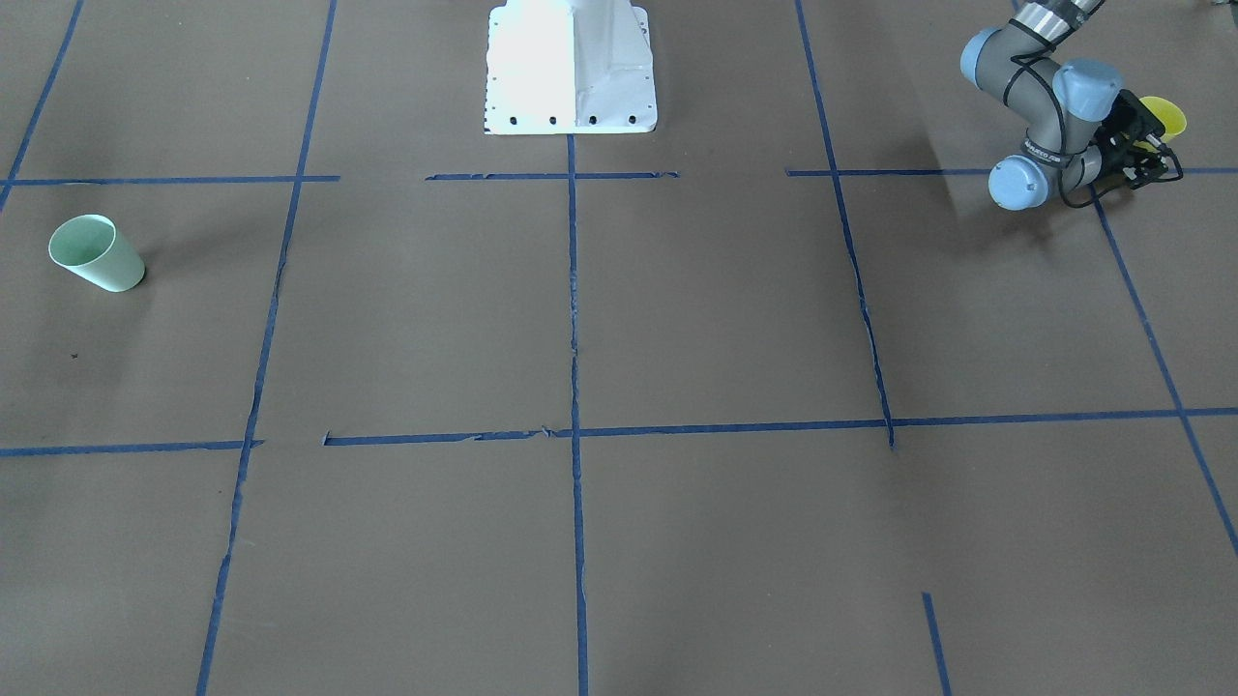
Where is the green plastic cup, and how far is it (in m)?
(91, 246), 0.869 m
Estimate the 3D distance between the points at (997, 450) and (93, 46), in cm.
146.2
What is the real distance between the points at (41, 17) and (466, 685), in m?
1.220
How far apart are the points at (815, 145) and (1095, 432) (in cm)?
55.6
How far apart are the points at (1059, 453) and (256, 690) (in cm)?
97.6
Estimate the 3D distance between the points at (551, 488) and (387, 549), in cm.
19.9
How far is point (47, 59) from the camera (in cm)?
103.6
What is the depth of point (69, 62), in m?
1.036
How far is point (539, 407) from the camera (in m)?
0.850
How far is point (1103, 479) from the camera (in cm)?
84.2
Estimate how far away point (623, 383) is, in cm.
86.4
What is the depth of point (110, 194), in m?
0.952
